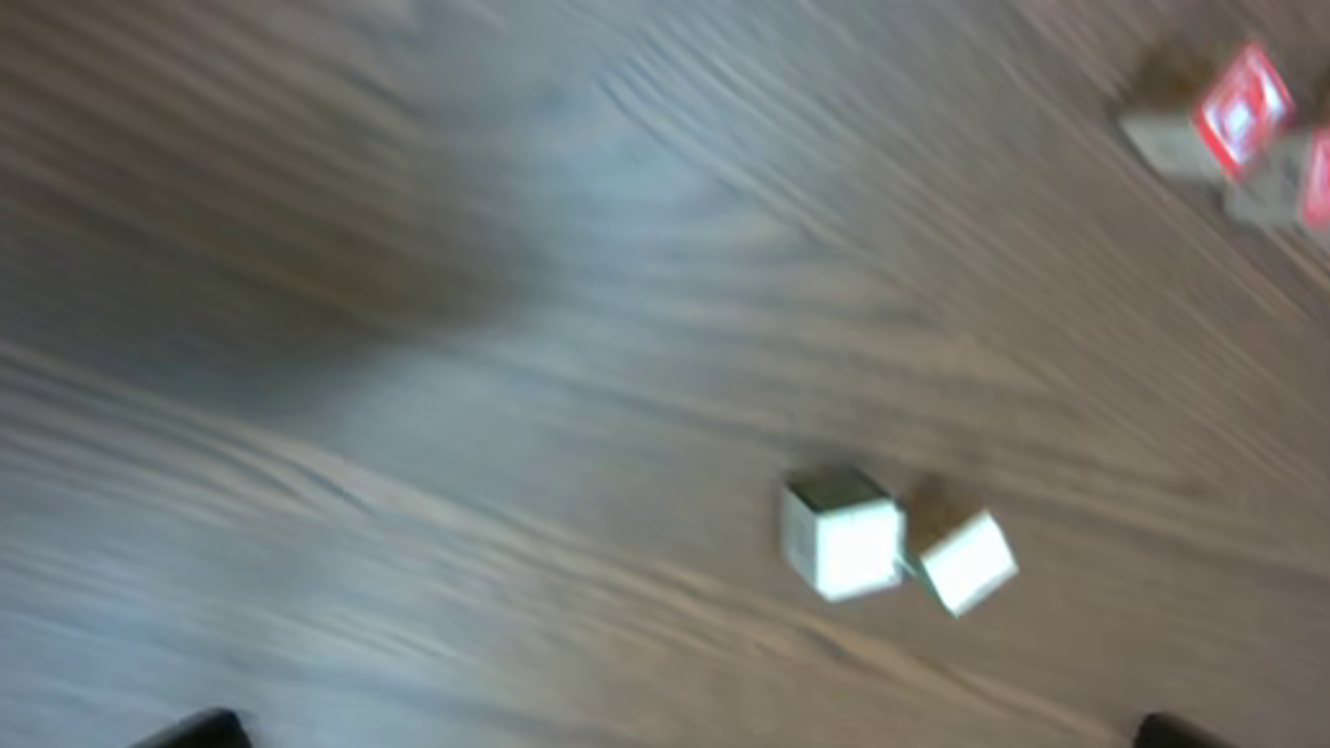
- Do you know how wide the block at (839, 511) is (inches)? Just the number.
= 1.6
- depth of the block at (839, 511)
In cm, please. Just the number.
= 27.5
